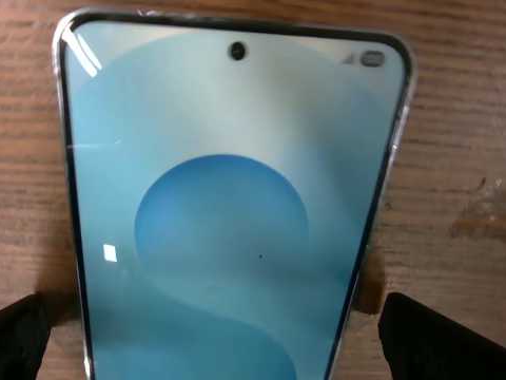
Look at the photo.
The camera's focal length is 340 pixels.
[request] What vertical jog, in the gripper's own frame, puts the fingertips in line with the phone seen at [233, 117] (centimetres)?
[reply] 5.3 up
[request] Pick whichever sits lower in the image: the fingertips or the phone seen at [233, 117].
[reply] the fingertips
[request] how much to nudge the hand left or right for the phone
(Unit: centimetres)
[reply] 0.5 to the right
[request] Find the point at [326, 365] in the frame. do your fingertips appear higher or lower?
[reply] higher
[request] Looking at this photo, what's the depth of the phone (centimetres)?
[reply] 7.8
